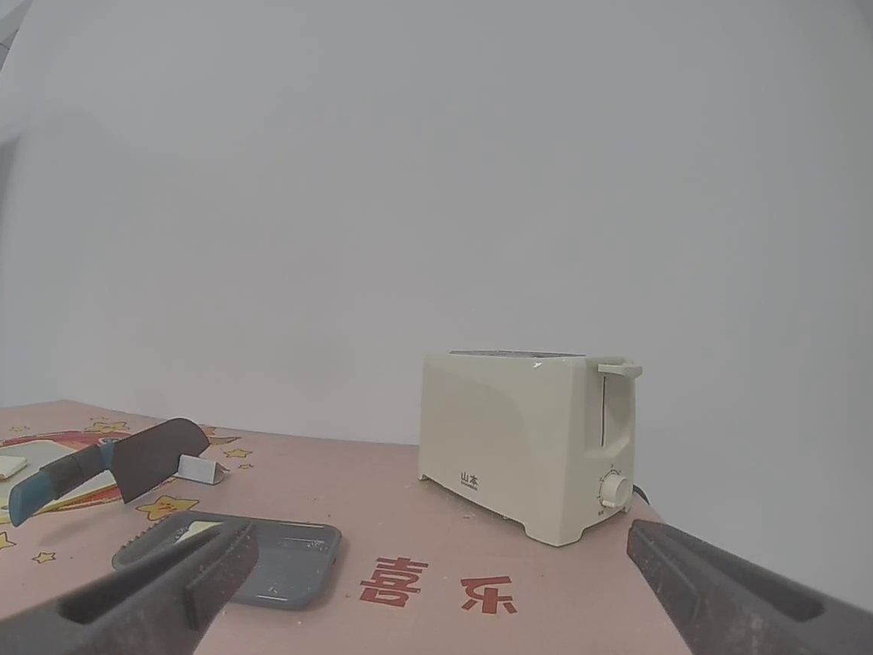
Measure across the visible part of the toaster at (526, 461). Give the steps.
Real size ≈ 15.7 cm
Endpoints: (522, 525), (533, 352)
Size in the image = √((533 − 522)² + (525 − 352)²) = 173 px
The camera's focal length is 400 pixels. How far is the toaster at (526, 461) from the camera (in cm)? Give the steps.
Distance from the camera = focal length × real size ÷ size in the image = 400 × 15.7 ÷ 173 = 36.3 cm
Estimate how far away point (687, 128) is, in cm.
61.7
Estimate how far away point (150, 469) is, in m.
0.368
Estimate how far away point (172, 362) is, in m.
0.704
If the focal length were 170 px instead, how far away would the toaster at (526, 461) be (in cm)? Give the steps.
Distance from the camera = focal length × real size ÷ size in the image = 170 × 15.7 ÷ 173 = 15.4 cm
